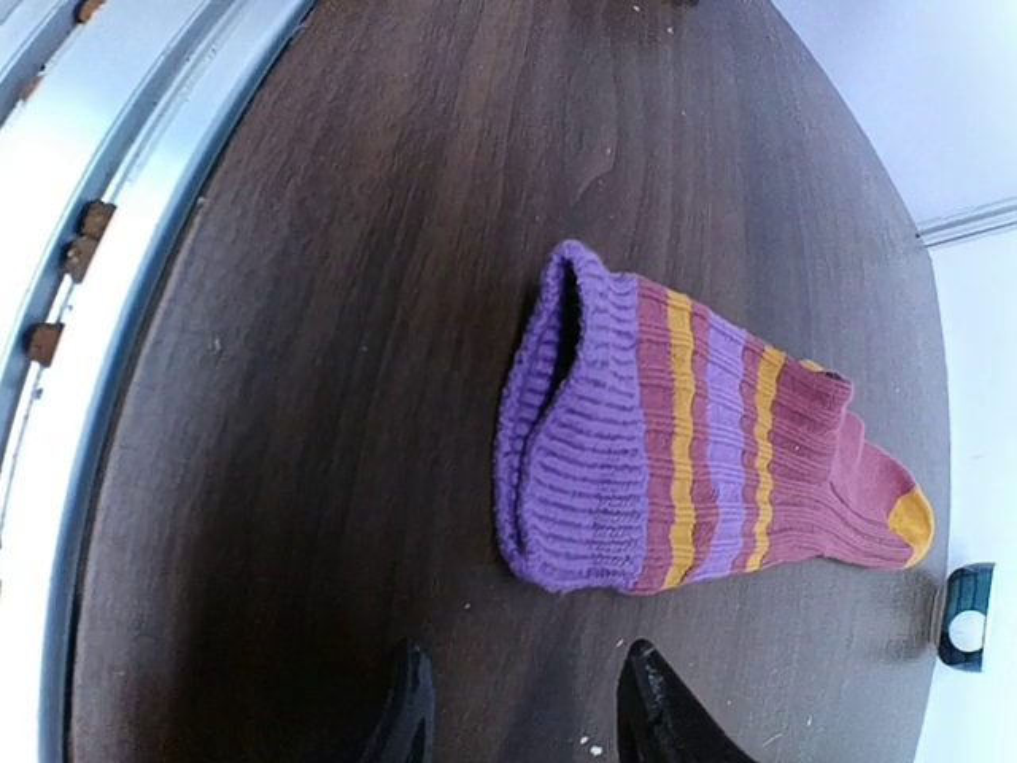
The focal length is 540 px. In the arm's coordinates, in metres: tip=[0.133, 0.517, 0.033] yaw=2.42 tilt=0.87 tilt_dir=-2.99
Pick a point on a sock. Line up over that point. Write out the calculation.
Sock: at (672, 453)
Spot straight below the gripper: (471, 645)
Offset right in the image ~ 0.061 m
Offset up in the image ~ 0.043 m
Image right, in the arm's axes = (cos(yaw), sin(yaw)) = (cos(2.42), sin(2.42)) = (-0.751, 0.661)
Image up, in the arm's axes = (-sin(yaw), cos(yaw)) = (-0.661, -0.751)
Move = offset right * image right + offset up * image up = 0.061 * (-0.751, 0.661) + 0.043 * (-0.661, -0.751) = (-0.074, 0.008) m
New position = tip + move = (0.133, 0.517) + (-0.074, 0.008) = (0.059, 0.525) m
Length of the move = sqrt((-0.074)**2 + 0.008**2) = 0.074 m
Already lined up (within 0.02 m)? 0.074 >= 0.02, so no
